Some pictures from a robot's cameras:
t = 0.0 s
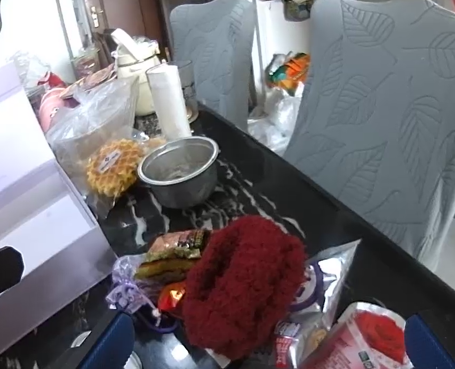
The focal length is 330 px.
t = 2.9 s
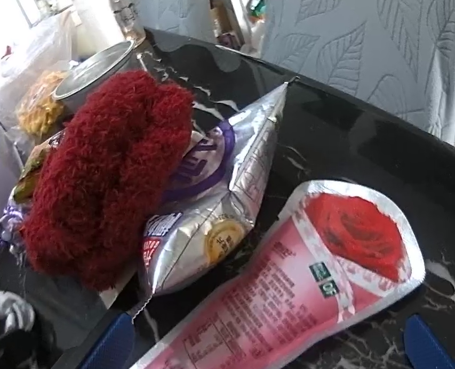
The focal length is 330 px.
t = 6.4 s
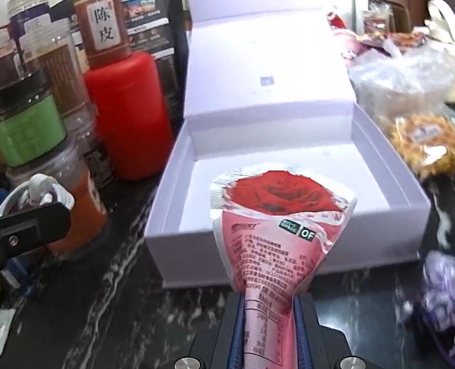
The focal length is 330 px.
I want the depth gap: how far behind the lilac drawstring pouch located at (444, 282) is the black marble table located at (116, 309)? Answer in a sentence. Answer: Behind the lilac drawstring pouch located at (444, 282), at a greater camera distance, sits the black marble table located at (116, 309), by 82 mm.
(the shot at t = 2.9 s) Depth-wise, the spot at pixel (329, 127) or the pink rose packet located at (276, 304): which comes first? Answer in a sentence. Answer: In the comparison between the spot at pixel (329, 127) and the pink rose packet located at (276, 304), the closer to the camera is the pink rose packet located at (276, 304).
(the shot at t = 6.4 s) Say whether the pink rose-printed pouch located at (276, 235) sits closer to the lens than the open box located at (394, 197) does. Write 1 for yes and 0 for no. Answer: 1
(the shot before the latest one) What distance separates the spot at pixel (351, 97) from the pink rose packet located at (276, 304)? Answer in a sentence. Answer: In the real scene, the spot at pixel (351, 97) and the pink rose packet located at (276, 304) are separated by 161 mm, point to point.
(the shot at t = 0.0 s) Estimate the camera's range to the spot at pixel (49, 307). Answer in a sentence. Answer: The range from the camera to the spot at pixel (49, 307) is 286 mm.
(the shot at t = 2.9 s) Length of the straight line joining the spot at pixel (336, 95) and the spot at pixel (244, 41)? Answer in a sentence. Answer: Measured in 3D, the distance from the spot at pixel (336, 95) to the spot at pixel (244, 41) is 1975 mm.
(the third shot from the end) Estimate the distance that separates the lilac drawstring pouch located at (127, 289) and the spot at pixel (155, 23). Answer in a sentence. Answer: Measured point to point, the lilac drawstring pouch located at (127, 289) and the spot at pixel (155, 23) are 4087 mm apart.
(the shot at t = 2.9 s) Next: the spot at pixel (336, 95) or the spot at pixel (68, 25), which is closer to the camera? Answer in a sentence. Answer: Of the spot at pixel (336, 95) and the spot at pixel (68, 25), the shallower in depth is the spot at pixel (336, 95).
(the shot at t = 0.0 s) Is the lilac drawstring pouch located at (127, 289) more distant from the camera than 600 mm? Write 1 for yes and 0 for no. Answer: 0
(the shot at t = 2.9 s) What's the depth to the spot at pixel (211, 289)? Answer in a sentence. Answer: The image puts the spot at pixel (211, 289) at a depth of 145 mm.
